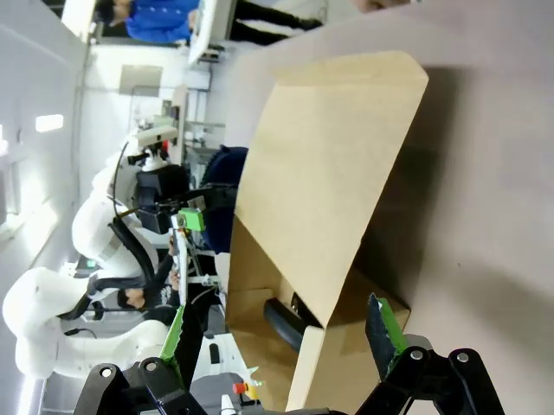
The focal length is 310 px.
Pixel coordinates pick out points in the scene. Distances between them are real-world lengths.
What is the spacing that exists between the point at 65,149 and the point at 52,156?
0.614 m

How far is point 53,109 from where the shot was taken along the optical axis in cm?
334.3

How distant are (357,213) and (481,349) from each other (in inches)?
5.31

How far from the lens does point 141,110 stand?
195.72 inches

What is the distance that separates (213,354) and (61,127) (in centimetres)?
461.8

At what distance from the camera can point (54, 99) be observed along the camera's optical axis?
331.2cm

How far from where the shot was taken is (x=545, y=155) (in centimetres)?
13.6

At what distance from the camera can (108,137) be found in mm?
4879

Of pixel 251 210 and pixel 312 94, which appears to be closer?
pixel 312 94

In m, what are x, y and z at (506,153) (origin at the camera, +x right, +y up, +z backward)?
(0.148, 0.039, -0.163)

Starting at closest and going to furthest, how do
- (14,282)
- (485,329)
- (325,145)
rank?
(485,329), (325,145), (14,282)

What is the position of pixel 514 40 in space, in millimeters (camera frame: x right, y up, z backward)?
(158, 116, -143)

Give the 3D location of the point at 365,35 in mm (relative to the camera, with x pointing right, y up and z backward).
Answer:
(94, 191, -291)

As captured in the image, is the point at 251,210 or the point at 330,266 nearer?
the point at 330,266

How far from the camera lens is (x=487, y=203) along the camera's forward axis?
0.586 ft

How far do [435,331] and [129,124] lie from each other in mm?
5719

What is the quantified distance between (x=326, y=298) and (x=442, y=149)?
0.142 m

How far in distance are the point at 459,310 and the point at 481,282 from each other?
30mm

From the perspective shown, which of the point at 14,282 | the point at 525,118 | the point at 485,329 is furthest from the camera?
the point at 14,282

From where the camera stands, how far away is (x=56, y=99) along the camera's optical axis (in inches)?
133.56

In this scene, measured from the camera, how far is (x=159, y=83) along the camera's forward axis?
495.2 cm

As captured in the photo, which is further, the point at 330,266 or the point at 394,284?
the point at 394,284

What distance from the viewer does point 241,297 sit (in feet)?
1.488
